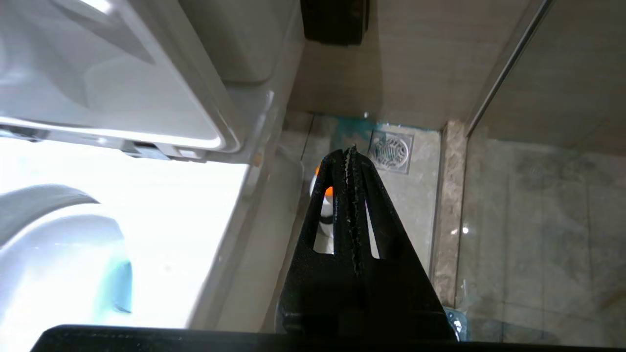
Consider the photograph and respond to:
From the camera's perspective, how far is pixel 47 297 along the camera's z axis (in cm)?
44.2

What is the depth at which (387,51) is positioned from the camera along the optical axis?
22.12 inches

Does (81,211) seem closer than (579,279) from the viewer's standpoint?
Yes

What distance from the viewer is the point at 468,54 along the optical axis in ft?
1.705

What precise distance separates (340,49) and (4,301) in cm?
62.8

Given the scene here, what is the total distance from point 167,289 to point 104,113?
172mm

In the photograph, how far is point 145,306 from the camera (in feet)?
0.959

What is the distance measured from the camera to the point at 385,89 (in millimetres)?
659

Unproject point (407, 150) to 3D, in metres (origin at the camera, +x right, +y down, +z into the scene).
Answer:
(0.218, -0.061, 0.751)

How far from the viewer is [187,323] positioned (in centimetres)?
28.2

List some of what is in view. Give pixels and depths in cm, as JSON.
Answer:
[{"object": "floor drain", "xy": [391, 151], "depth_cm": 75.7}]

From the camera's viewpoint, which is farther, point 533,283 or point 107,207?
point 533,283

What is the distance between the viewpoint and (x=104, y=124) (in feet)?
0.989

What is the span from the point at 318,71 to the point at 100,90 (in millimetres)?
464

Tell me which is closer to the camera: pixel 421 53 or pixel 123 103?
pixel 123 103

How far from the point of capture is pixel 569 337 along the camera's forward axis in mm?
551

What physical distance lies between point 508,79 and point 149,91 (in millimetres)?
536

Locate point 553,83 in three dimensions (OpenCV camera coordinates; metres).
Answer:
(0.393, -0.154, 0.518)
